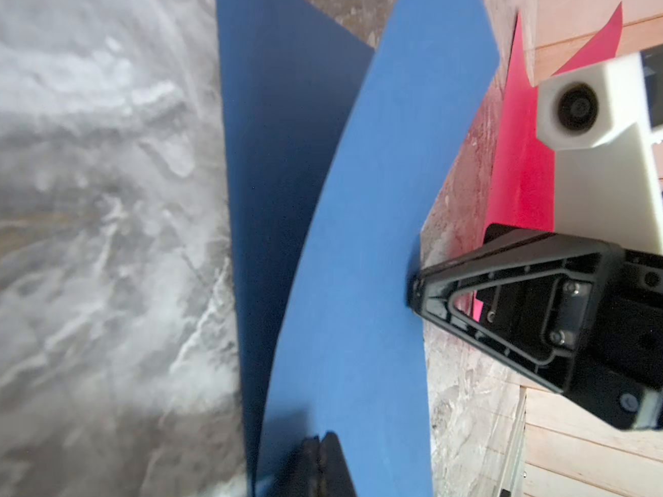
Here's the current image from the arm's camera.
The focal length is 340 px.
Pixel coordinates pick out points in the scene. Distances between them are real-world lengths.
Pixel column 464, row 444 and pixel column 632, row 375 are 14.2 cm apart.
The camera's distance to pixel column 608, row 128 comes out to 14.2 cm.
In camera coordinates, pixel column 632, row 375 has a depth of 14.1 cm.
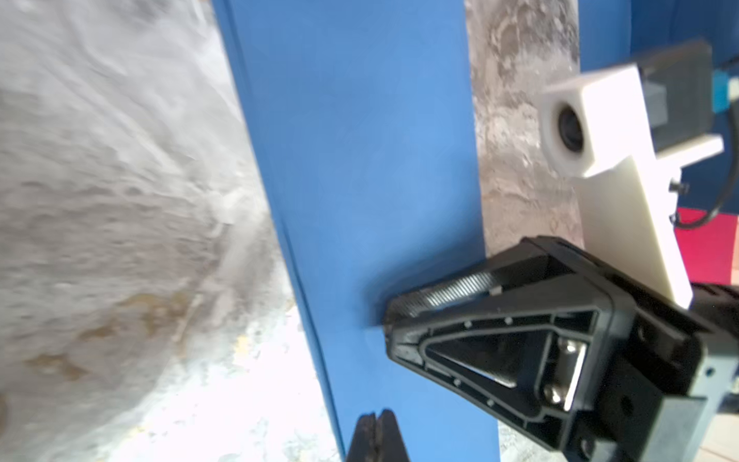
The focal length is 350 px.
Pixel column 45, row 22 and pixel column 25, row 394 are 8.6 cm apart.
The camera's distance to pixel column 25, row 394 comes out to 9.0 cm.
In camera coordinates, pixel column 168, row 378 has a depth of 11.0 cm.
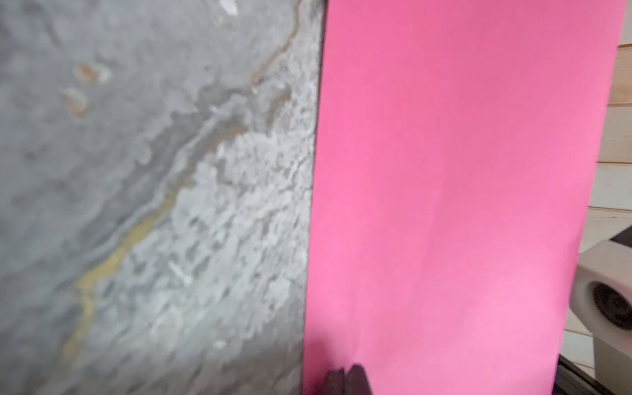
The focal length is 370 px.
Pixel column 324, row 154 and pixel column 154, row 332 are 4.6 cm apart.
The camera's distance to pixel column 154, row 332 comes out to 6.0 cm.
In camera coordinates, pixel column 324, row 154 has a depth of 8.4 cm.
